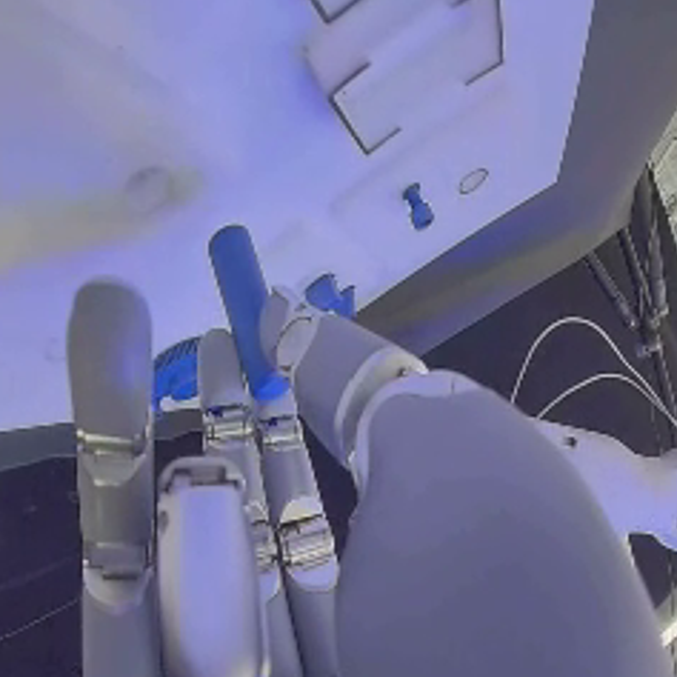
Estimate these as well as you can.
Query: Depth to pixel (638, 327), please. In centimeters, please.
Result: Pixel (638, 327) sits 62.2 cm from the camera.
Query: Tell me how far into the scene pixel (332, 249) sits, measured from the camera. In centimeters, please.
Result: Seen from the camera, pixel (332, 249) lies at a depth of 25.4 cm.
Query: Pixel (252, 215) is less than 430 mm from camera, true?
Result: Yes
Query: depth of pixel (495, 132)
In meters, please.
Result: In camera coordinates, pixel (495, 132) has a depth of 0.213 m.
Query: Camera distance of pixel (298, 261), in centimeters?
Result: From where the picture was taken, pixel (298, 261) is about 24.7 cm away.
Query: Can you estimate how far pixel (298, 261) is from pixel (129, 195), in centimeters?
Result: As the crow flies, pixel (129, 195) to pixel (298, 261) is 11.9 cm.
